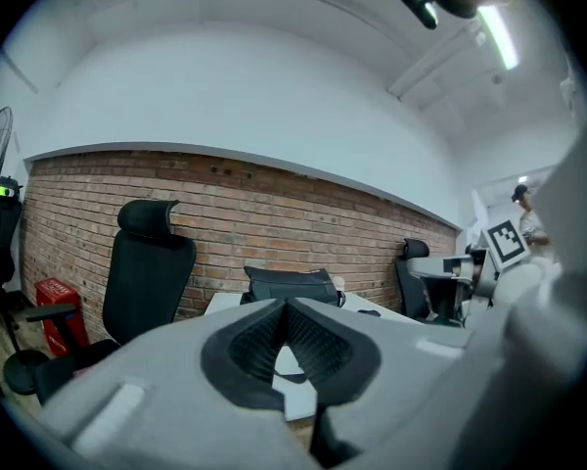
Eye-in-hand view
Operator: How far apart, point to point, are the spot at <291, 187> and the spot at <221, 302>?
Robot: Best guess: 0.682 meters.
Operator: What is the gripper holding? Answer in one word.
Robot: Nothing
Operator: How far is the spot at <225, 250> located from the bag at <290, 281>?
Robot: Around 0.414 meters.
Operator: Find the depth of the spot at <221, 302>.
Robot: Close to 0.573 meters.
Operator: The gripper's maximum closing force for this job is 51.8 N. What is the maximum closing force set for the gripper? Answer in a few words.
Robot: 51.8 N
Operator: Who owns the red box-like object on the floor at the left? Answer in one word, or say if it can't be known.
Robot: Unknown
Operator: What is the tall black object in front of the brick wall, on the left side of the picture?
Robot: It is a black office chair with a headrest.
Operator: What's the straight distance from the spot at <266, 100> over to the spot at <238, 138>?
Robot: 0.319 meters or so.
